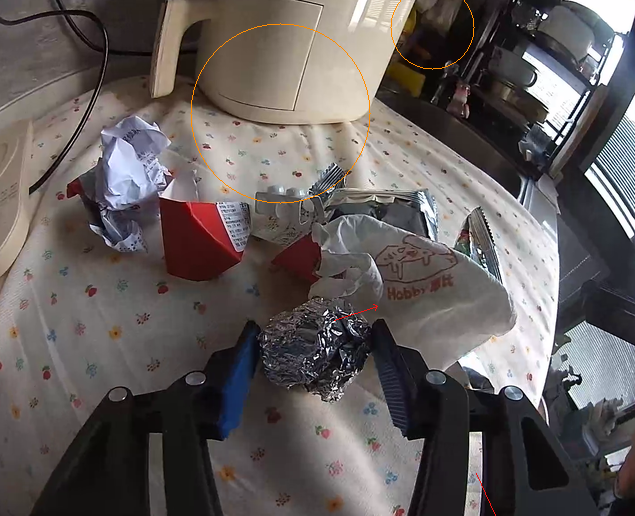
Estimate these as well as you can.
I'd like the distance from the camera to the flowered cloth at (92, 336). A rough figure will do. 10 cm
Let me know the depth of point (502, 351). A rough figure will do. 17 cm
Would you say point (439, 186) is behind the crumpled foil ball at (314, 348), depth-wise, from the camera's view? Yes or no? Yes
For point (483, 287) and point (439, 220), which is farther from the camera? Point (439, 220)
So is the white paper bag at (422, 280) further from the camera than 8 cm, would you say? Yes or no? Yes
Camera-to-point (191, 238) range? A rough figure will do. 12 cm
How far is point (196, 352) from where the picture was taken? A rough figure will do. 12 cm
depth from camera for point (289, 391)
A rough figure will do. 12 cm
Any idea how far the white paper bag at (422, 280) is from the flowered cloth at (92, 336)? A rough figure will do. 17 cm
